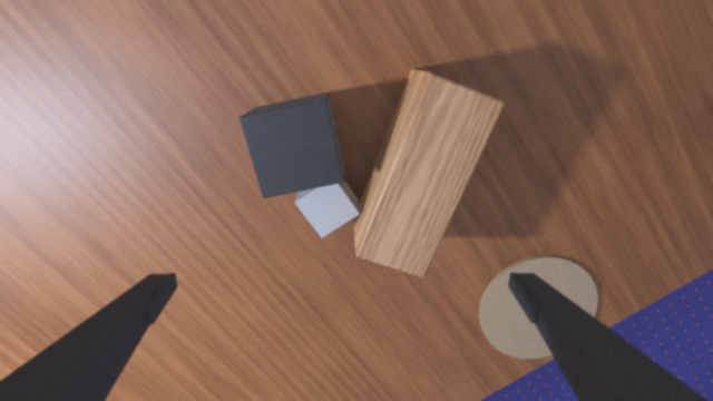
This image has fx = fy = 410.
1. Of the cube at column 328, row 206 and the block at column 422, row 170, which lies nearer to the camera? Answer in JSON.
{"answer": "block"}
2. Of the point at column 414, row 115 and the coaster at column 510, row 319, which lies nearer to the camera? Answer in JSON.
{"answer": "point at column 414, row 115"}
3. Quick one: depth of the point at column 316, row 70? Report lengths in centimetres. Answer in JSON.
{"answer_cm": 25.7}
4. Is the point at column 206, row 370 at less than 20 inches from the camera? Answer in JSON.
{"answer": true}
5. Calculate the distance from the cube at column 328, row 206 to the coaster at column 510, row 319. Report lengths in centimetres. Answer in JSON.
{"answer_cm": 17.4}
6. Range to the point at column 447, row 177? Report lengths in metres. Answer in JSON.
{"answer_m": 0.221}
